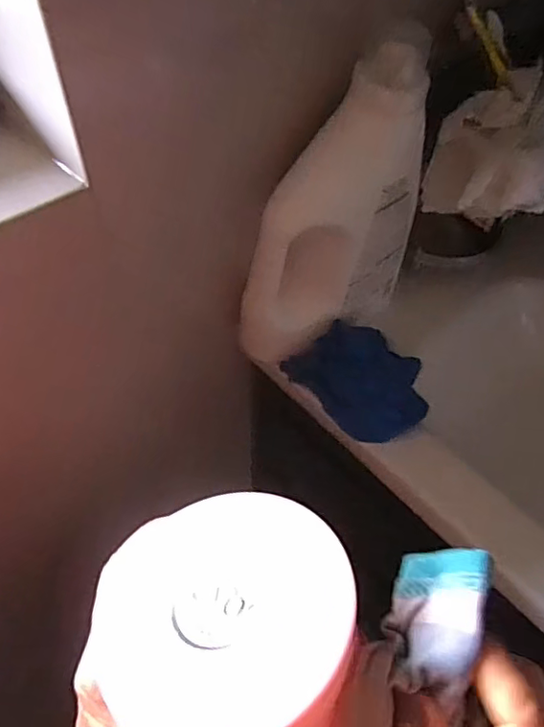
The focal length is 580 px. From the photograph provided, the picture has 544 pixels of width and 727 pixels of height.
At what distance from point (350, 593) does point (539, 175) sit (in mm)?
428

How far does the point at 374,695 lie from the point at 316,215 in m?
0.371

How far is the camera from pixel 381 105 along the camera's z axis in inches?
18.03

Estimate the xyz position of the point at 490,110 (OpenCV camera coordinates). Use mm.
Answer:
(197, -227, 520)

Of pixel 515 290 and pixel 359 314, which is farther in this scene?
pixel 515 290

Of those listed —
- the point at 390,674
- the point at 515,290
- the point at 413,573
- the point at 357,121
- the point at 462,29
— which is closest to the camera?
the point at 390,674

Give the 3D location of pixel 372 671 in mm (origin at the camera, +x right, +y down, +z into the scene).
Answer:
(37, 114, 213)

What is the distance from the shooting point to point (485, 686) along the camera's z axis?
0.206m

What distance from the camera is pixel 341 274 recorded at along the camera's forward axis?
21.09 inches

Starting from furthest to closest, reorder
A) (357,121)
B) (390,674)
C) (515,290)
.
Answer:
(515,290), (357,121), (390,674)

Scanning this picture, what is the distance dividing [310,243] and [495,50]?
26.9cm

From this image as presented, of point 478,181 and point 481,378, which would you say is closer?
point 478,181

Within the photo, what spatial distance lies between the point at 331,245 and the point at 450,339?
333 millimetres

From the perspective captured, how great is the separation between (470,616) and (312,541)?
65 millimetres

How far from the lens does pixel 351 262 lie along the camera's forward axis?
0.538 meters

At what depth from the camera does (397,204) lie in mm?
531

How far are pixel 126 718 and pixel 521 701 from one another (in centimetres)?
14.5

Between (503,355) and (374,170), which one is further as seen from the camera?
(503,355)

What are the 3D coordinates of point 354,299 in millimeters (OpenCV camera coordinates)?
(85, -65, 593)

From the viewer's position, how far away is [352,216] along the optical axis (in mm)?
491

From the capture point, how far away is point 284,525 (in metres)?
0.246

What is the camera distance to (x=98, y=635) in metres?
0.238

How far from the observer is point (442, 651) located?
0.211 m
